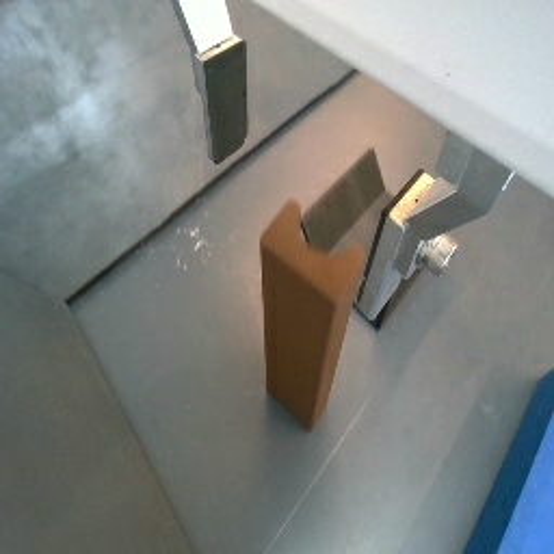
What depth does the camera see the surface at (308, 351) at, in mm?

203mm

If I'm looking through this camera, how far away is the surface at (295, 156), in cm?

43.4cm

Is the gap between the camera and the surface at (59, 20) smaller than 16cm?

No

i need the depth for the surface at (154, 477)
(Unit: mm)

258mm

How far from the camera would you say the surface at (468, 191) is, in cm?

8.7cm

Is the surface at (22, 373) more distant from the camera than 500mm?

No

